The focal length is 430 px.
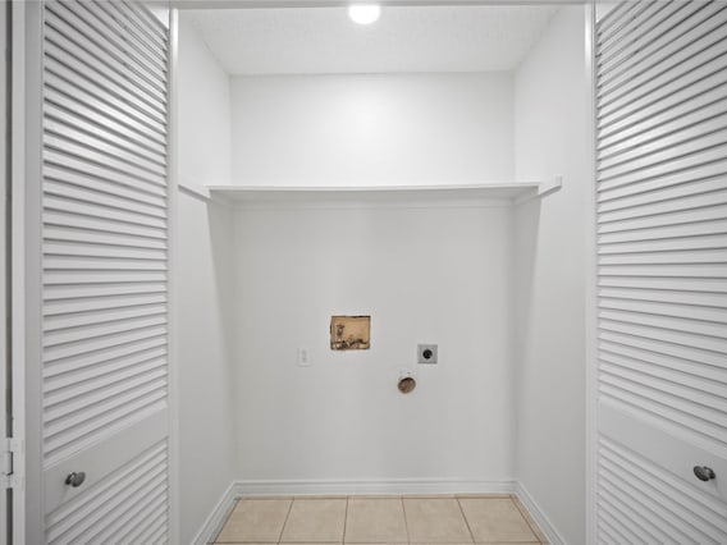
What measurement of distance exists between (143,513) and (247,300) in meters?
1.57

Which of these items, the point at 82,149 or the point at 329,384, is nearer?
the point at 82,149

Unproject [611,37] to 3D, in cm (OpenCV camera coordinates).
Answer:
(80, -76, 139)

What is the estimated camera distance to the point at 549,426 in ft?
7.36

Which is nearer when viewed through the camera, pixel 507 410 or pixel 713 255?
pixel 713 255

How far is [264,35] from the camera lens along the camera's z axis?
2347 mm

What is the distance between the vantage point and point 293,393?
2803 mm

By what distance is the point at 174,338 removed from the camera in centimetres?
154

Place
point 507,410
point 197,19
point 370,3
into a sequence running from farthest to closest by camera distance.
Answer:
point 507,410, point 197,19, point 370,3

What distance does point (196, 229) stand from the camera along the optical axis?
2.24 m

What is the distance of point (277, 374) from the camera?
2806 millimetres

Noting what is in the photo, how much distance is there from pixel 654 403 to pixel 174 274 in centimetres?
158

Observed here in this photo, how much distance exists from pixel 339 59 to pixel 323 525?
2722mm

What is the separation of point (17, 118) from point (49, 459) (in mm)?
776

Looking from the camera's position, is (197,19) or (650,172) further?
(197,19)

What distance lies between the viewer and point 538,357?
240cm

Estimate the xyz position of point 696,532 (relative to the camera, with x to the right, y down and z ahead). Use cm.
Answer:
(84, 65, 108)

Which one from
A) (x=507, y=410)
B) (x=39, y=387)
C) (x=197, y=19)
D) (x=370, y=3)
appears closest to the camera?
(x=39, y=387)

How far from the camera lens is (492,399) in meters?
2.79

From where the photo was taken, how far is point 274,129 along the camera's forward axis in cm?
284

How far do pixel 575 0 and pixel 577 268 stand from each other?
3.46 feet

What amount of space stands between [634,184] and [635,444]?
0.78 metres

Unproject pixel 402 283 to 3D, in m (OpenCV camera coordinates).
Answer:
(0.25, 0.07, 2.81)
